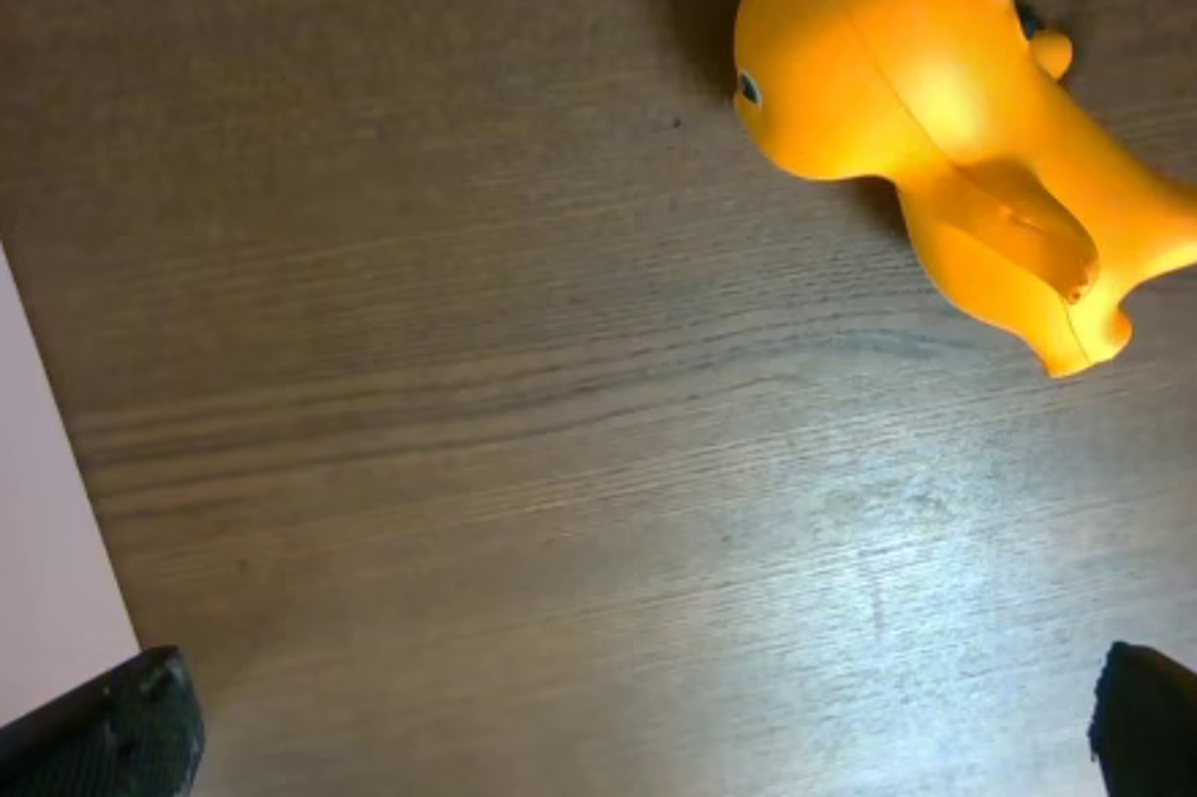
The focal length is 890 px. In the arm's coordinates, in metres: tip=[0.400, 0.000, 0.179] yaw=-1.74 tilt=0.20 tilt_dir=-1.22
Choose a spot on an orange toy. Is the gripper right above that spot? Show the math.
Orange toy: at (901, 66)
Where the gripper would land: (523, 295)
Gap right in the picture ≈ 0.083 m
Gap up in the picture ≈ 0.066 m
Picture right, in the arm's axes = (cos(yaw), sin(yaw)) = (cos(-1.74), sin(-1.74)) = (-0.168, -0.986)
Picture up, in the arm's axes = (-sin(yaw), cos(yaw)) = (0.986, -0.168)
Move = gap right · picture right + gap up · picture up = 0.083 · (-0.168, -0.986) + 0.066 · (0.986, -0.168) = (0.051, -0.093) m
Goal = tip + move = (0.400, 0.000) + (0.051, -0.093) = (0.451, -0.093) m
Distance to move = √(0.051² + (-0.093)²) = 0.106 m
Lined up (within 0.02 m)? 0.106 ≥ 0.02, so no
